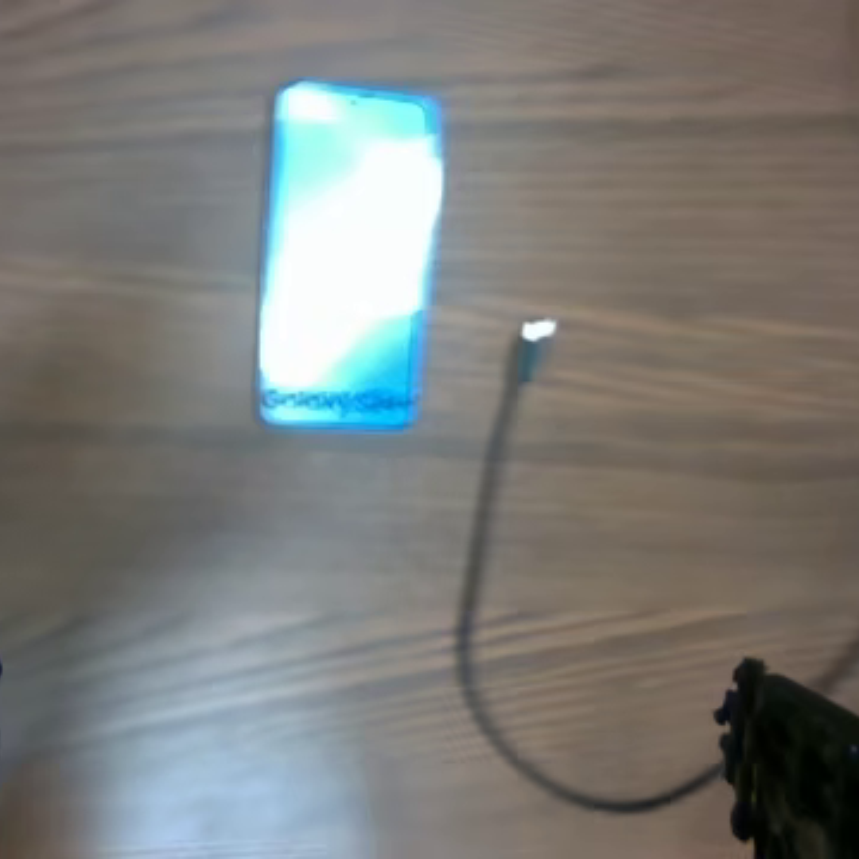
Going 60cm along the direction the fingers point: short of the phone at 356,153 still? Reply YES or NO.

NO

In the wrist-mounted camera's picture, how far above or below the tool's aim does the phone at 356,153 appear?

Up by 3.0cm

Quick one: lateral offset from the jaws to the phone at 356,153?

Left by 0.5cm

